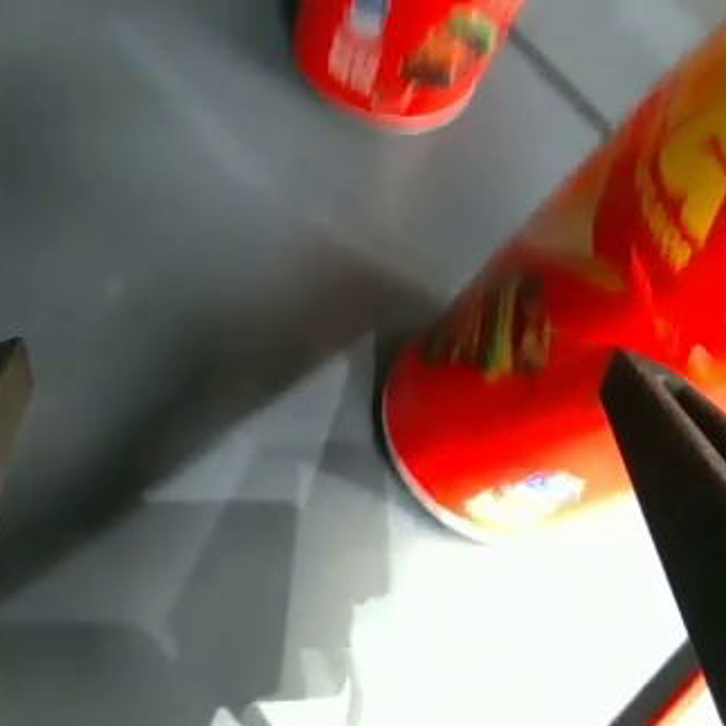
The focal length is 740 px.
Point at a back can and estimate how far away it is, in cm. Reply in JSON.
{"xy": [403, 46], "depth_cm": 22.2}
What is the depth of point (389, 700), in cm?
19.6
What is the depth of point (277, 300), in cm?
22.5
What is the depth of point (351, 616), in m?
0.201
